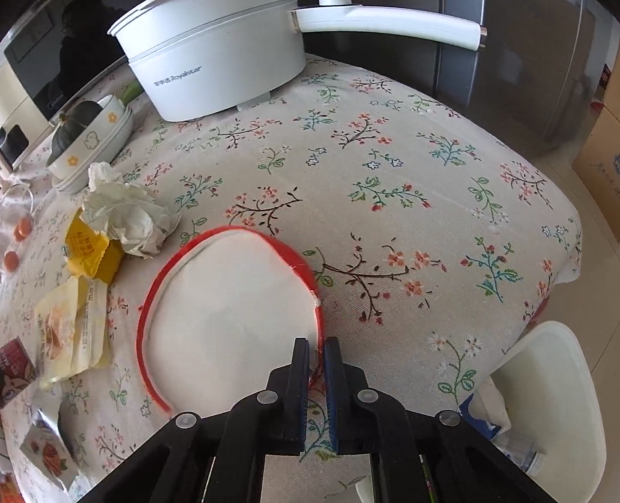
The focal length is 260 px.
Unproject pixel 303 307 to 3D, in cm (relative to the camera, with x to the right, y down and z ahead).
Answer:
(-0.4, 2.8, 13.2)

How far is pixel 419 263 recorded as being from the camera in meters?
0.142

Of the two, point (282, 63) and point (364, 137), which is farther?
point (282, 63)

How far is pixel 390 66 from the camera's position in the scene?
0.393 meters

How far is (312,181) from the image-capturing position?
18.9 cm

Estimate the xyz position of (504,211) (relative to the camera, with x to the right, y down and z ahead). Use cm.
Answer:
(13.7, -3.2, 14.9)

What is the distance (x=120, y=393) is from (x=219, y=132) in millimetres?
259

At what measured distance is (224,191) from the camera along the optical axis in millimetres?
201

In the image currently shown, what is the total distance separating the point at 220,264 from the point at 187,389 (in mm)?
79

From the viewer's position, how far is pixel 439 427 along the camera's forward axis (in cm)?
5.7

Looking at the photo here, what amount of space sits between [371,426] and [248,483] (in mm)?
41

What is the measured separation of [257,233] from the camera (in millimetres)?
160

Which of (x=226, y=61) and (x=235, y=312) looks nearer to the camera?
(x=235, y=312)

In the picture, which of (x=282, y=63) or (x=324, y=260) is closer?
(x=324, y=260)

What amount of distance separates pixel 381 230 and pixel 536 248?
0.113 meters

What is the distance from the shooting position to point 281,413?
71mm

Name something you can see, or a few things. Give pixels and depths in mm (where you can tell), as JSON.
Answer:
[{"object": "white chair", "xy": [551, 406]}, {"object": "red-rimmed white paper bowl", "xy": [229, 307], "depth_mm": 143}]

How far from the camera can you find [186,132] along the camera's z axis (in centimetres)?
26.8
